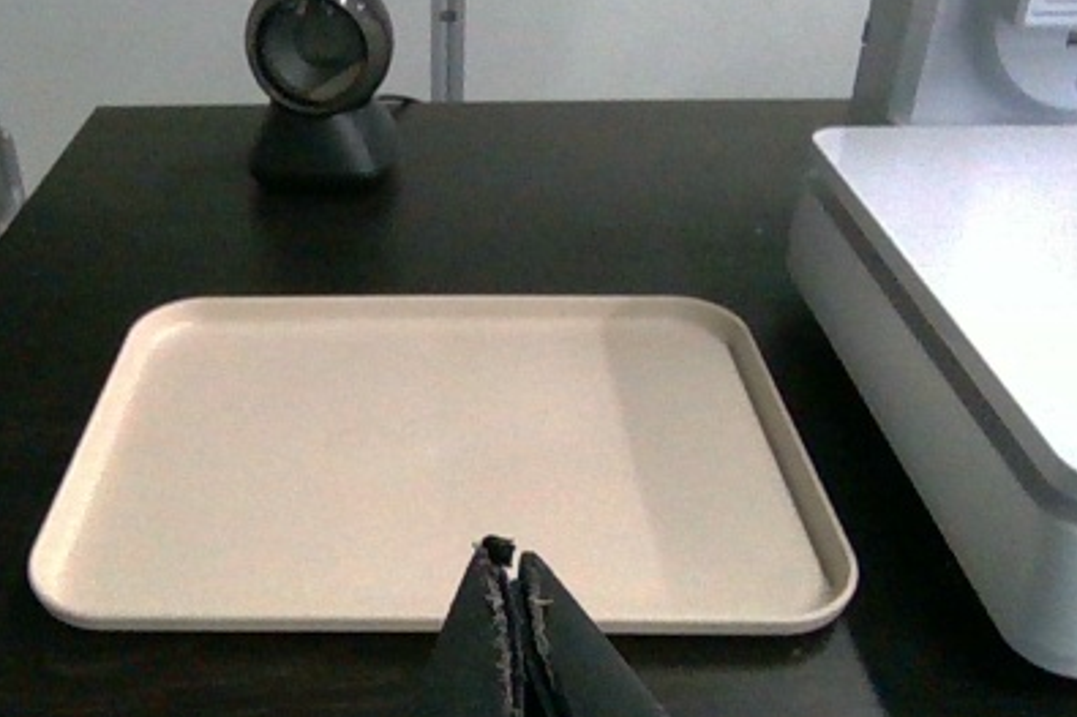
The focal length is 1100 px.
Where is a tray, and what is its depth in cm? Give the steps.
Location: (298, 464)
Opposite edges: (72, 464), (808, 464)
Span in pixels = 808 - 72 = 736 px
Physical span ≈ 30.4 cm
Depth = focal length · physical span / span in pixels = 1100 · 30.4 / 736 = 45.4 cm
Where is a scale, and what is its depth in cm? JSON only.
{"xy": [1007, 85], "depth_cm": 60.5}
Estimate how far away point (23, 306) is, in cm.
59.4
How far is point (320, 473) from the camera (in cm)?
46.8
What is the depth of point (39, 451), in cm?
48.5
